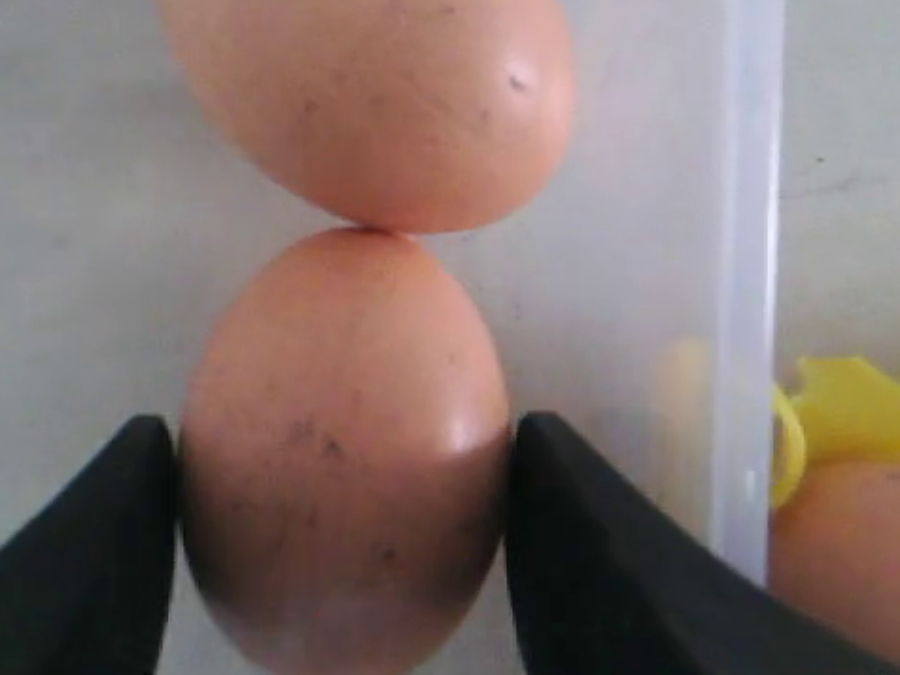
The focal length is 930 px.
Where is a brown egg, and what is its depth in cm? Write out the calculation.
Pixel: (346, 424)
Edge pixels: (182, 460), (505, 460)
Size in pixels = 505 - 182 = 323 px
Real size ≈ 3.7 cm
Distance = focal length × real size / size in pixels = 930 × 3.7 / 323 = 10.7 cm
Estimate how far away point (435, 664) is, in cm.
15.2
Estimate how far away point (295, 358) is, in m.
0.10
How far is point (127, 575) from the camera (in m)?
0.10
